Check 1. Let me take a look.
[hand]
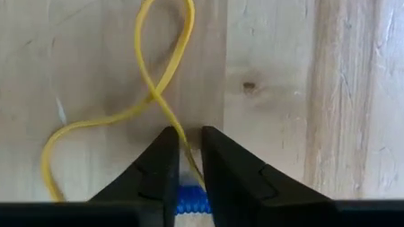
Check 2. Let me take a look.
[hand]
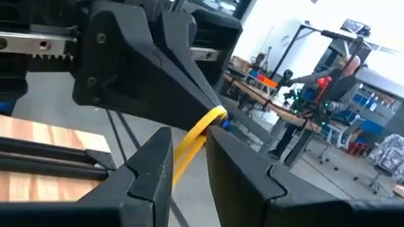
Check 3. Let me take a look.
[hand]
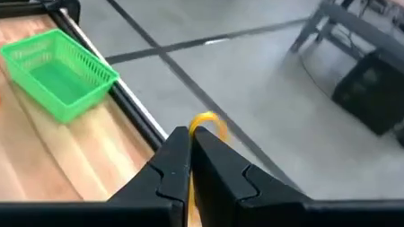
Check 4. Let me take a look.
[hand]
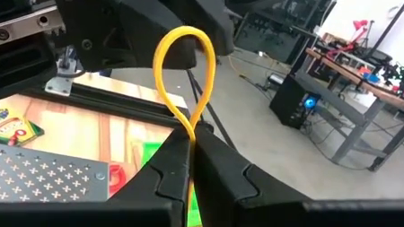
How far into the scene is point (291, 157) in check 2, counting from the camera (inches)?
Point (291, 157) in check 2 lies at roughly 140.9 inches from the camera.
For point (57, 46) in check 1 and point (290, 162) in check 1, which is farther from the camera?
As for point (57, 46) in check 1 and point (290, 162) in check 1, the farther away is point (290, 162) in check 1.
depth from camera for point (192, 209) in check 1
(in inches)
Point (192, 209) in check 1 appears at a camera distance of 4.3 inches.
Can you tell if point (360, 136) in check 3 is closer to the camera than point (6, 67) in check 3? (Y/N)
N
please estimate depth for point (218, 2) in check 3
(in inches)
The range from the camera to point (218, 2) in check 3 is 121.4 inches.
